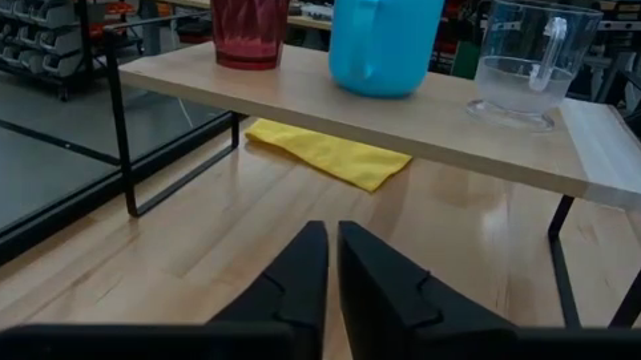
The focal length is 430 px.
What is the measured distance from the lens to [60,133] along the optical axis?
2.22m

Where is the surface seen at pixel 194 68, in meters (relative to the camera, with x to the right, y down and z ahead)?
(-0.110, -0.097, 0.367)

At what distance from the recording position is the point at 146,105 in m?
2.38

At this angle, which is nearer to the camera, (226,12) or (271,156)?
(226,12)

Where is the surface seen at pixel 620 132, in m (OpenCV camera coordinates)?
(0.222, -0.036, 0.327)

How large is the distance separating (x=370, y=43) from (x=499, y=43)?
92 mm

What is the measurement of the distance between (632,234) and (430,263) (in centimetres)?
24.0

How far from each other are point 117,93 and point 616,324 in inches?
15.89

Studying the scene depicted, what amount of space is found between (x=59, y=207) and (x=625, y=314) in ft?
1.47

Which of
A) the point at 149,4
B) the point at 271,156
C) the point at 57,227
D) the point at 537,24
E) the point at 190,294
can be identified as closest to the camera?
the point at 537,24

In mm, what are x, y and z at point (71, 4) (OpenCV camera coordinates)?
(-1570, -1104, 2588)

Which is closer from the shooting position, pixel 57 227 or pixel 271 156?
pixel 57 227

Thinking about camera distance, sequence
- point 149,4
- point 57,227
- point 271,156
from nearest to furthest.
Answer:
1. point 57,227
2. point 271,156
3. point 149,4

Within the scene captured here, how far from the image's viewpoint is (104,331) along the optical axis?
3.4cm

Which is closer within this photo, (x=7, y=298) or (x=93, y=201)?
(x=7, y=298)

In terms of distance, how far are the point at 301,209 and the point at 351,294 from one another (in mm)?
357

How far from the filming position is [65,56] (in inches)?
104.48

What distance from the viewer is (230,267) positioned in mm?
360

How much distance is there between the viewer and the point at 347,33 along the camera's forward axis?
1.044 feet

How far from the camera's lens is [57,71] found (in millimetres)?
2628

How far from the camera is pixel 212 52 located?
1.360ft

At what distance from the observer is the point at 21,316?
294mm

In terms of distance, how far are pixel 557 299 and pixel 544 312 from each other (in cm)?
2.5
